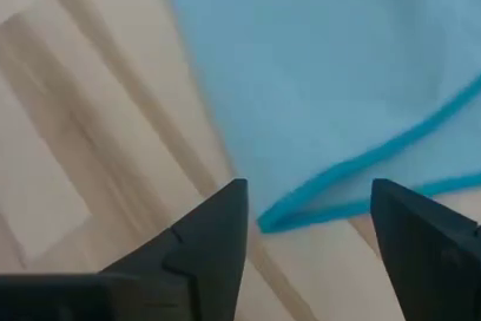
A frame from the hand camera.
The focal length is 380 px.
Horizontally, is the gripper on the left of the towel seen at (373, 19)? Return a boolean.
true
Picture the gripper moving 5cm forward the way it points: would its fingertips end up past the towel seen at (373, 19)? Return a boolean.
false
